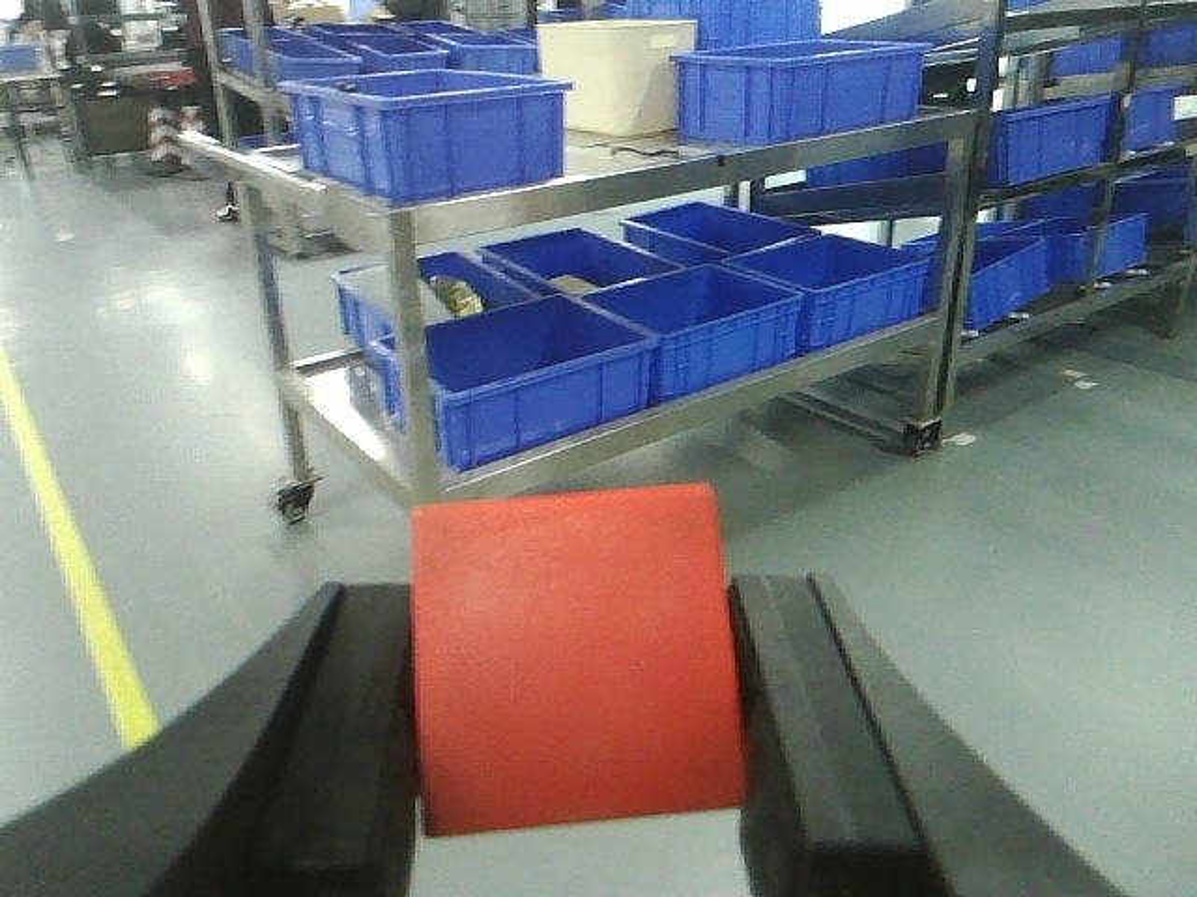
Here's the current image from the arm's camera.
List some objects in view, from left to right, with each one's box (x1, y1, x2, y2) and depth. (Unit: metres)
metal shelf cart: [185, 110, 974, 520]; 2.240 m
blue plastic crate: [281, 71, 569, 204]; 1.366 m
blue plastic crate: [372, 297, 655, 471]; 1.588 m
blue plastic crate: [479, 228, 679, 295]; 2.390 m
beige plastic crate: [537, 21, 698, 136]; 1.952 m
blue plastic crate: [584, 265, 802, 404]; 1.847 m
blue plastic crate: [621, 202, 821, 265]; 2.729 m
blue plastic crate: [675, 41, 926, 144]; 1.767 m
blue plastic crate: [728, 235, 930, 351]; 2.076 m
blue plastic crate: [988, 95, 1111, 185]; 2.239 m
blue plastic crate: [1010, 215, 1148, 282]; 2.735 m
blue plastic crate: [1124, 86, 1182, 151]; 2.731 m

